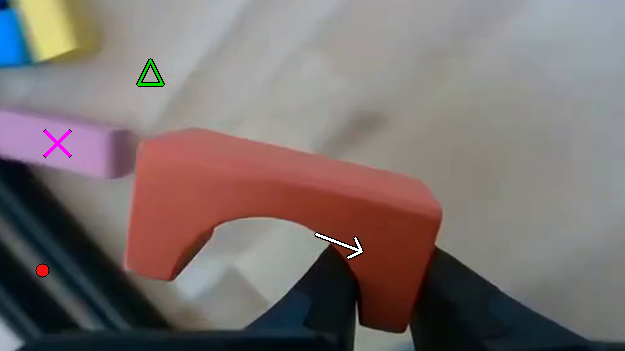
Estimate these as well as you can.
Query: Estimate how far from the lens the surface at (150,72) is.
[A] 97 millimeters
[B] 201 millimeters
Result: [B]
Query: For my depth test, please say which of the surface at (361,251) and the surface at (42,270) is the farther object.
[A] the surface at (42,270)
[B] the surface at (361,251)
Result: [A]
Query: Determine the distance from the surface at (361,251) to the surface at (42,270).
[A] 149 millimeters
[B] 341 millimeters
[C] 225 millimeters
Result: [C]
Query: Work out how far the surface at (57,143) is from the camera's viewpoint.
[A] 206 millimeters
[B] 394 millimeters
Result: [A]
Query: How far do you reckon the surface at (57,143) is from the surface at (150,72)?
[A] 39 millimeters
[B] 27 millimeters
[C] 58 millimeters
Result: [C]
